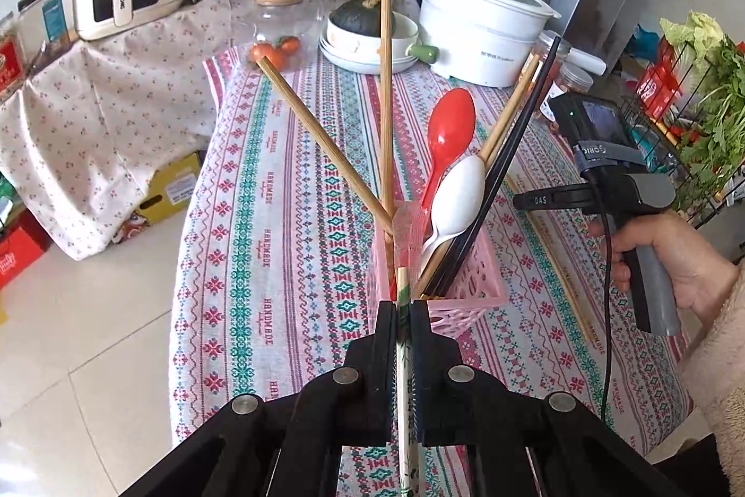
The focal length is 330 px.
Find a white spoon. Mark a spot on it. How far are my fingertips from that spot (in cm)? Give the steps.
Where the fingertips would meet: at (403, 312), depth ≈ 13.1 cm
White spoon: at (456, 201), depth ≈ 19.5 cm
Forward = object depth − fingertip depth = 19.5 − 13.1 = 6.4 cm
Right of the fingertips ≈ 3.2 cm
Down from the fingertips ≈ -5.0 cm
Total distance = √(forward² + right² + down²) = √(6.4² + 3.2² + (-5.0)²) = 8.7 cm
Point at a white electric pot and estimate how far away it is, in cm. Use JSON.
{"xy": [483, 28], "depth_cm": 43.7}
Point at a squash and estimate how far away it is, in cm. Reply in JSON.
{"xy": [356, 19], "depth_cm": 42.3}
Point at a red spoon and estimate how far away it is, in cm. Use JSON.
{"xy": [449, 132], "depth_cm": 18.0}
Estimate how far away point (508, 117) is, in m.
0.195
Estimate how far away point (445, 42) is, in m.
0.483
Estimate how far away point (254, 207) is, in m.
0.308
